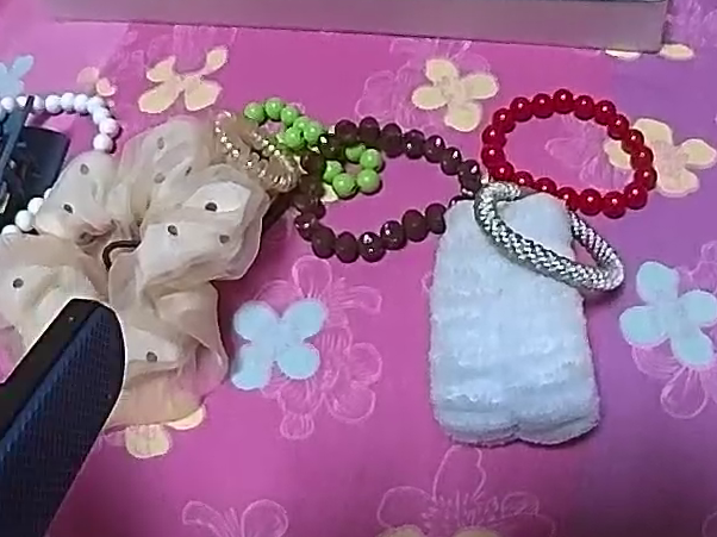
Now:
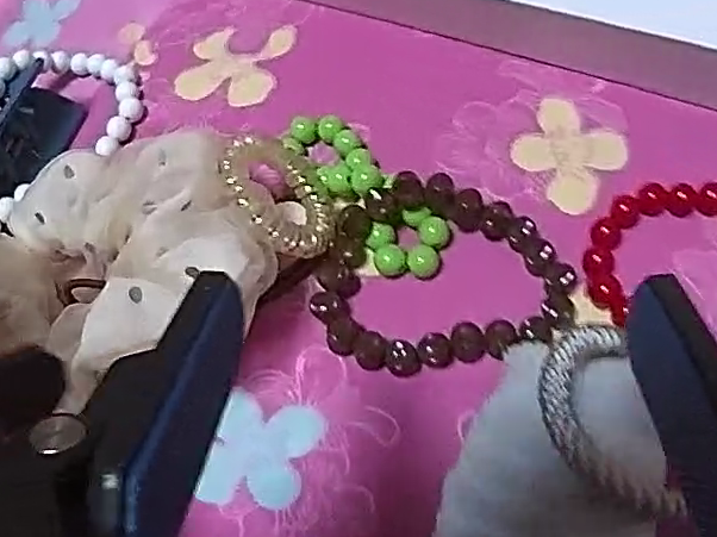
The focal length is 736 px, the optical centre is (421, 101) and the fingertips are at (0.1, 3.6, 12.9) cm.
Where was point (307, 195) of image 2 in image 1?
[272, 152]
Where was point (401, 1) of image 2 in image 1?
[305, 9]
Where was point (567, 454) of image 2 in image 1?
[507, 252]
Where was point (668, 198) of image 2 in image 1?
[533, 106]
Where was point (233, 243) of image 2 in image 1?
[236, 182]
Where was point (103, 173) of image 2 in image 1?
[115, 163]
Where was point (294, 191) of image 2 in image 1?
[264, 149]
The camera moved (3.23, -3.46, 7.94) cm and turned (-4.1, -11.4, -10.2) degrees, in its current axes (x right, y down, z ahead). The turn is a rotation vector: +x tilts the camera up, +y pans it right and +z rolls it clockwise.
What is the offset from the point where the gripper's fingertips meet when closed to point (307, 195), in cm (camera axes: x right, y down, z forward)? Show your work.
Same point in image 1: (272, 152)
Lens distortion: small
Corrected for the turn = (272, 152) rotated by (4.1, 11.4, 10.2) degrees = (418, 85)
Disparity in x = 418 − 307 = 111 px
Pixels from centre = 418 − 421 = -3 px
Depth = (focal length × move right − pixels from centre × move ahead) / disparity = (736 × 3.23 − (-3) × 7.94) / 111 = (2377.28 − (-23.82)) / 111 = 2401.1 / 111 = 21.6 cm
Right of the camera = (x − centre x) × depth / focal length = (307 − 421) × 21.6 / 736 = -3.3 cm
Down from the camera = (y − centre y) × depth / focal length = (195 − 101) × 21.6 / 736 = 2.8 cm
From the fingertips = (right, down, depth) − fingertips = (-3.3, 2.8, 21.6) − (0.1, 3.6, 12.9) = (-3.4, -0.8, 8.7) cm
Would the fingertips close on that exact spot? no
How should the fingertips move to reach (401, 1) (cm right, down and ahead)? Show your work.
Same point in image 1: (305, 9)
Lens distortion: small
Corrected for the turn = (305, 9) rotated by (4.1, 11.4, 10.2) degrees = (474, -50)
Disparity in x = 474 − 401 = 73 px
Pixels from centre = 474 − 421 = 53 px
Depth = (focal length × move right − pixels from centre × move ahead) / disparity = (736 × 3.23 − 53 × 7.94) / 73 = (2377.28 − 420.82) / 73 = 1956.46 / 73 = 26.8 cm
Right of the camera = (x − centre x) × depth / focal length = (401 − 421) × 26.8 / 736 = -0.7 cm
Down from the camera = (y − centre y) × depth / focal length = (1 − 101) × 26.8 / 736 = -3.6 cm
From the fingertips = (right, down, depth) − fingertips = (-0.7, -3.6, 26.8) − (0.1, 3.6, 12.9) = (-0.8, -7.2, 13.9) cm
Would the fingertips close on that exact spot? no
